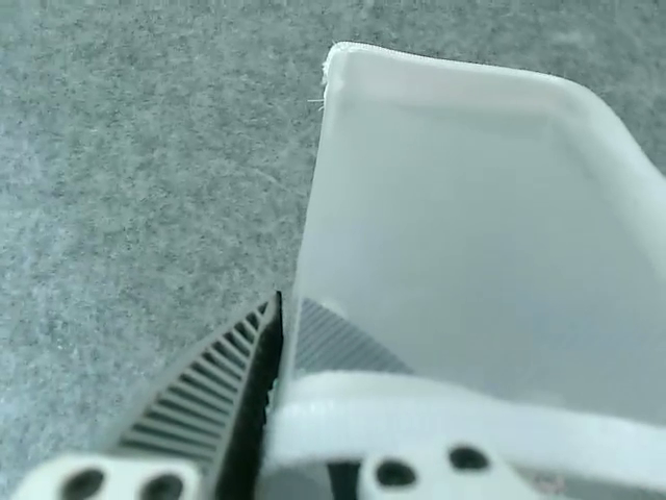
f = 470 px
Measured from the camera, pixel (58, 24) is 239 mm away.
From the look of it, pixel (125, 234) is 209 mm from the camera.
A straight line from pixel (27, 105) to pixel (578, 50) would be 270 mm long.
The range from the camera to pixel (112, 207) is 212 mm.
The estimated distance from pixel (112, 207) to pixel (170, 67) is 76 mm.
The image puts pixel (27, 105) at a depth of 227 mm.
